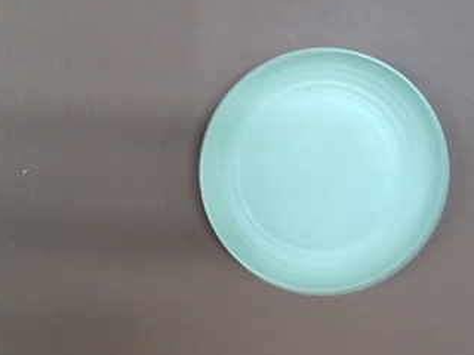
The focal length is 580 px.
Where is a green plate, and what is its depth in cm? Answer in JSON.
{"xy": [326, 163], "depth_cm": 53.3}
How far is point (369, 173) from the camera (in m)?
0.53
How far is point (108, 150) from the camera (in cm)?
54.2
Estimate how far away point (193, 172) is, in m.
0.54
